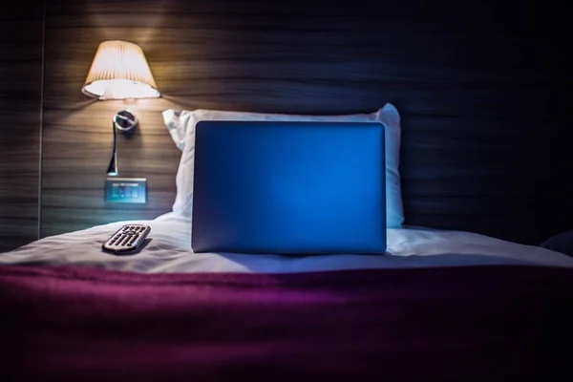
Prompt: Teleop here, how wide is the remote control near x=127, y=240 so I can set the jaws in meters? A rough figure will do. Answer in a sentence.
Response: From the image, the width of the remote control near x=127, y=240 is estimated at 0.05 m.

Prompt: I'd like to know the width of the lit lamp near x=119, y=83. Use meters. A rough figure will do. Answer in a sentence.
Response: From the image, the width of the lit lamp near x=119, y=83 is estimated at 0.21 m.

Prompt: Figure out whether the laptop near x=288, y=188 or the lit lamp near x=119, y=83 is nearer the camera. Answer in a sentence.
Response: Out of the lit lamp near x=119, y=83 and the laptop near x=288, y=188, closest to the camera is the laptop.

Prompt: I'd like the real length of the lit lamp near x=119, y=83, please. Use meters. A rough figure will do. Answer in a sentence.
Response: The longest visible dimension of the lit lamp near x=119, y=83 is 0.38 m.

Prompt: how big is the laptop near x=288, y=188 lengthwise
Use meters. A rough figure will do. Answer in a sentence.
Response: Judging from the image, the laptop near x=288, y=188 is about 0.35 m long.

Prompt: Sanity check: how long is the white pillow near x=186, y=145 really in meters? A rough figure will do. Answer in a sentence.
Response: At full length, the white pillow near x=186, y=145 measures close to 0.63 m.

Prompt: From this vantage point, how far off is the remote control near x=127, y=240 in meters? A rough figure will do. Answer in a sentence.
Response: From where the picture was taken, the remote control near x=127, y=240 is about 0.95 m away.

